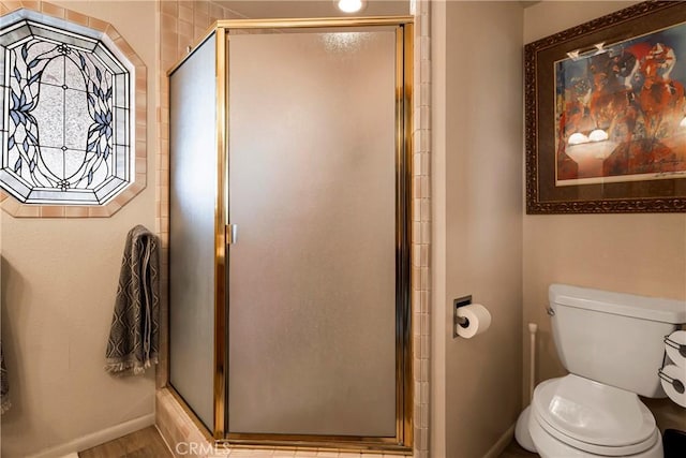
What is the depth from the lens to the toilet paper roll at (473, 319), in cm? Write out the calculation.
Opposite edges: (456, 321), (491, 321)
Physical size parallel to the image plane ~ 14.0 cm
Apparent size = 491 - 456 = 35 px
Focal length ~ 330 px
Depth = focal length * physical size / apparent size = 330 * 14.0 / 35 = 132.0 cm
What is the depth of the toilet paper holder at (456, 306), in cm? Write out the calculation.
Opposite edges: (457, 297), (457, 336)
Physical size parallel to the image plane ~ 15.8 cm
Apparent size = 336 - 297 = 39 px
Depth = focal length * physical size / apparent size = 330 * 15.8 / 39 = 133.7 cm
